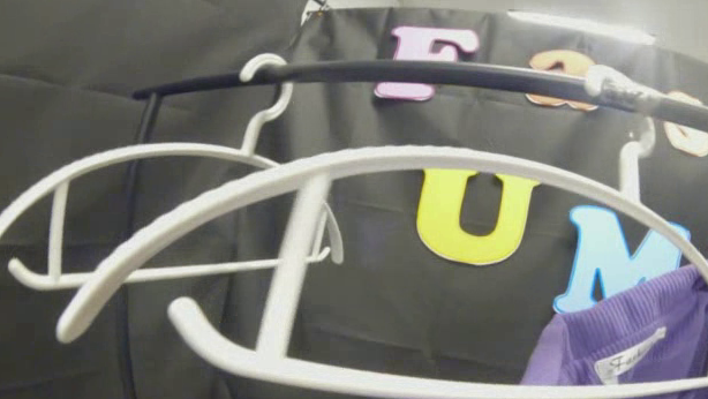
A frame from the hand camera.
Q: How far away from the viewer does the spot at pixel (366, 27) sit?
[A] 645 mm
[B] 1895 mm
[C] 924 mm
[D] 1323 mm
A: D
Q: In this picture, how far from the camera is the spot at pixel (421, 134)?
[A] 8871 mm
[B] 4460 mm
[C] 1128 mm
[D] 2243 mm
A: C
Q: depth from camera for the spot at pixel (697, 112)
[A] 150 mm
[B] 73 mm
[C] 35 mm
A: A
